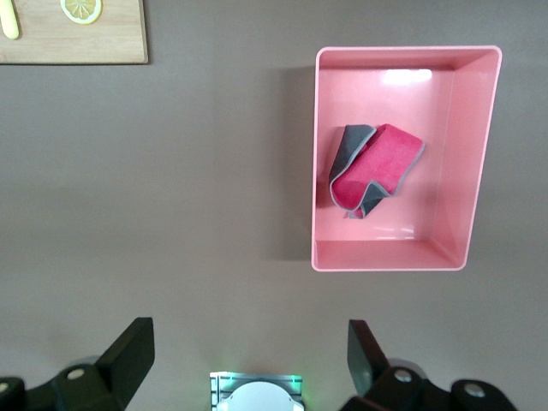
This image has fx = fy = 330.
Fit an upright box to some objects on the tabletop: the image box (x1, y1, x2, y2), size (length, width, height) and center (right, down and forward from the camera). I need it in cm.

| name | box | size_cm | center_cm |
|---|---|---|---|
| pink plastic bin | [312, 46, 502, 271] | [32.5, 23.7, 8.9] | [18.4, -6.7, 52.1] |

